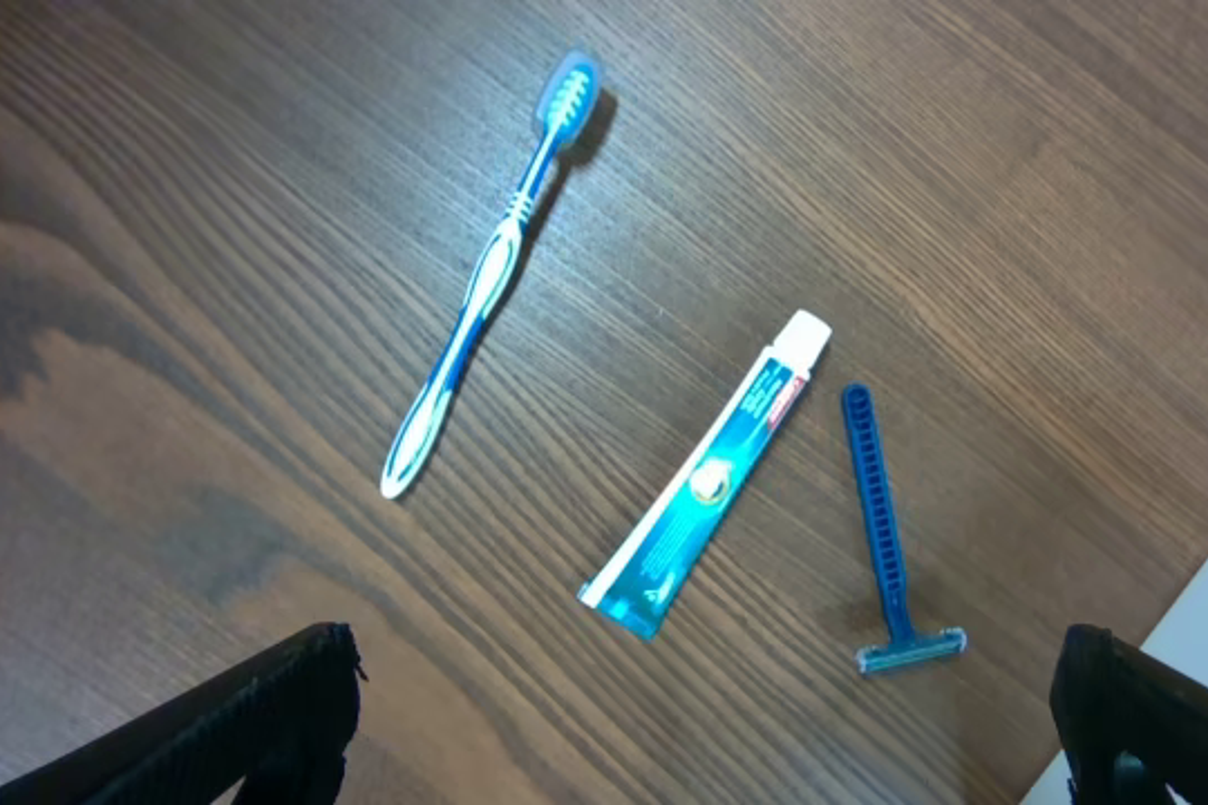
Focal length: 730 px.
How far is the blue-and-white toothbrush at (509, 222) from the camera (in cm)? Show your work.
Real size ≈ 18.8 cm
Opposite edges: (382, 494), (588, 57)
Size in pixels = √((588 - 382)² + (494 - 57)²) = 483 px
Distance from the camera = focal length · real size / size in pixels = 730 · 18.8 / 483 = 28.4 cm
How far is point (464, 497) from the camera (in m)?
0.292
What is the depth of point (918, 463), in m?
0.300
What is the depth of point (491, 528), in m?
0.292
